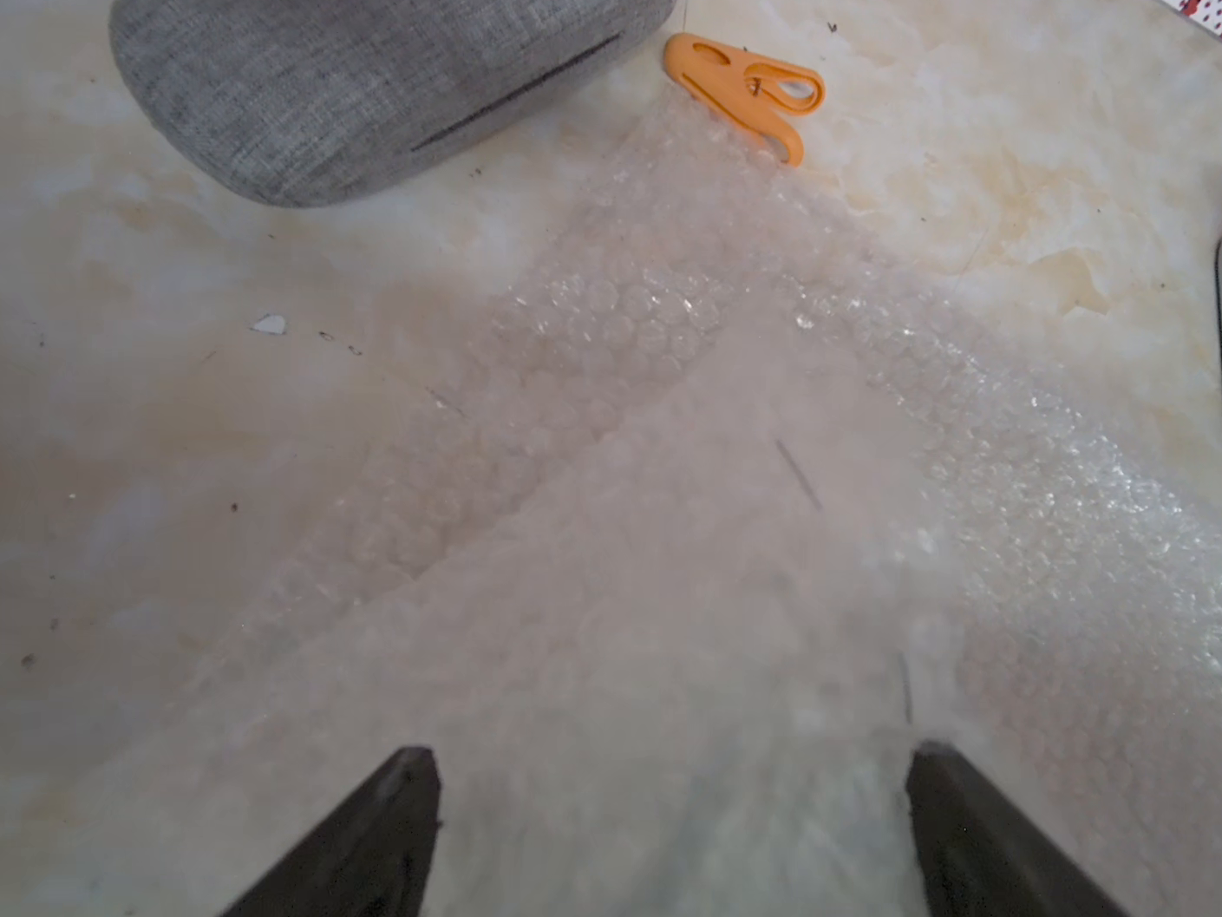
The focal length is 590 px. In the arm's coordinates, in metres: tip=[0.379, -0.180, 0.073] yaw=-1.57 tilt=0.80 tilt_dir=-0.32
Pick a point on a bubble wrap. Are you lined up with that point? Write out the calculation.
Bubble wrap: pixel (742, 536)
Where the gripper would land, going straight down: (591, 721)
Error right in the picture ≈ 0.043 m
Error up in the picture ≈ 0.046 m
Picture right, in the arm's axes = (cos(yaw), sin(yaw)) = (cos(-1.57), sin(-1.57)) = (0.001, -1.000)
Picture up, in the arm's axes = (-sin(yaw), cos(yaw)) = (1.000, 0.001)
Move = error right * picture right + error up * picture up = 0.043 * (0.001, -1.000) + 0.046 * (1.000, 0.001) = (0.046, -0.043) m
Target = tip + move = (0.379, -0.180) + (0.046, -0.043) = (0.425, -0.223) m
Length of the move = sqrt(0.046^2 + (-0.043)^2) = 0.063 m
Lined up (within 0.02 m)? 0.063 >= 0.02, so no
